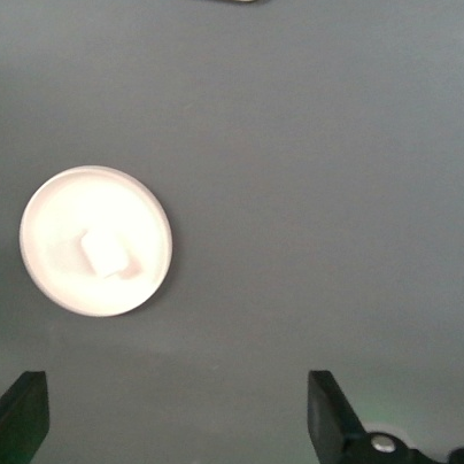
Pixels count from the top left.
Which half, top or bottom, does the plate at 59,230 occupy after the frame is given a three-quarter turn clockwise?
bottom
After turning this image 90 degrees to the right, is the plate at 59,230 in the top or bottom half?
top
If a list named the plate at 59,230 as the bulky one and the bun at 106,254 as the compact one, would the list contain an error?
no
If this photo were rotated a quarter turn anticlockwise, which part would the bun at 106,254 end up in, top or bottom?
bottom
